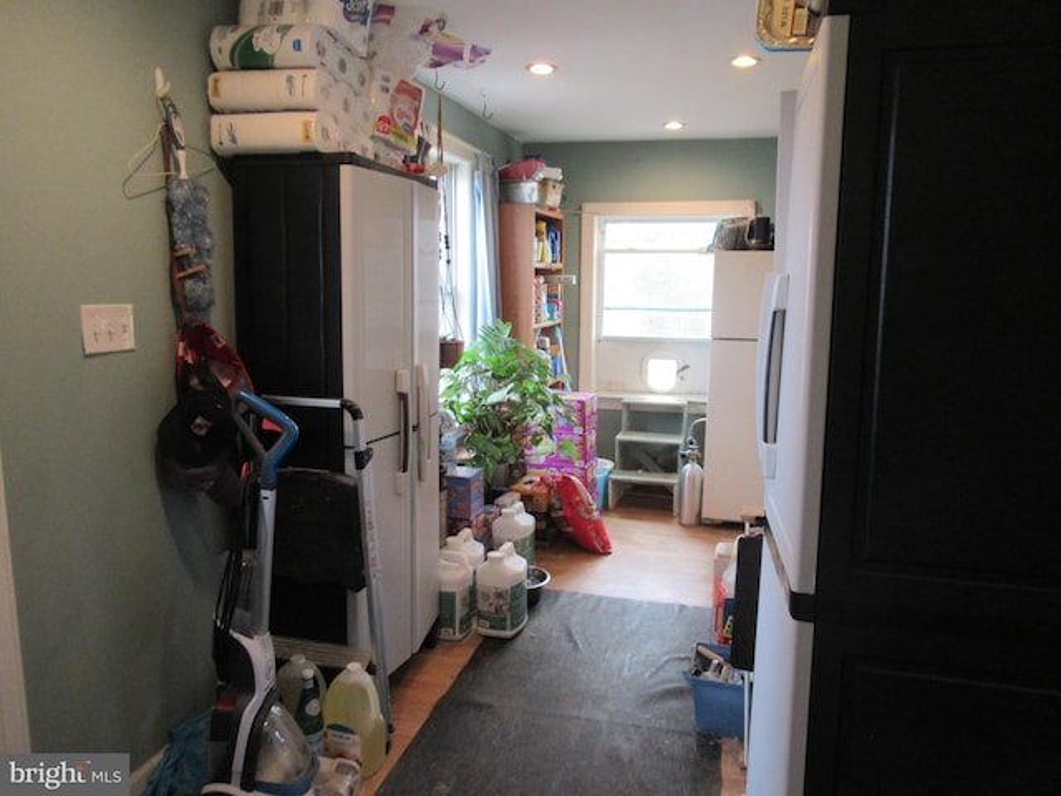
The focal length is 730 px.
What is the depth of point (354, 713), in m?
2.21
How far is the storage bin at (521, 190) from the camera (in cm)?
455.1
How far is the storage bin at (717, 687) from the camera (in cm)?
232.8
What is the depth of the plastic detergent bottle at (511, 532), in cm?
349.8
